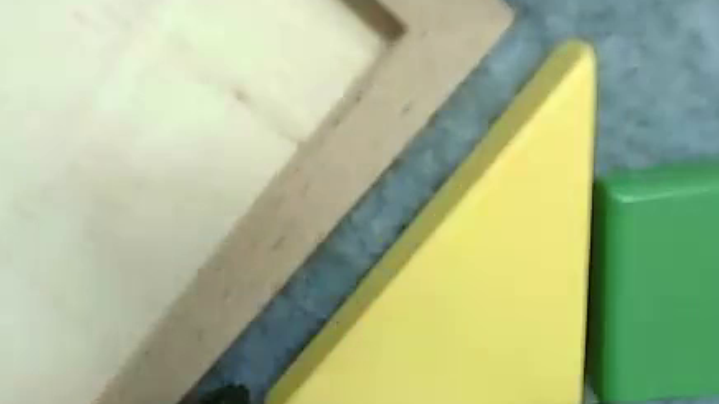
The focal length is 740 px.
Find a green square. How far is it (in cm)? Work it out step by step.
Position in the image: (696, 279)
Endpoints: (695, 160), (695, 396)
Apparent span = 396 - 160 = 236 px
True span: about 3.6 cm
Distance from the camera = focal length * true span / apparent span = 740 * 3.6 / 236 = 11.3 cm
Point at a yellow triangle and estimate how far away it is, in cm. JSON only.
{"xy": [474, 333], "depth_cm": 11.1}
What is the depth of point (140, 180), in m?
0.110
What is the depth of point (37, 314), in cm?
12.0
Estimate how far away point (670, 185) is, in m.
0.101
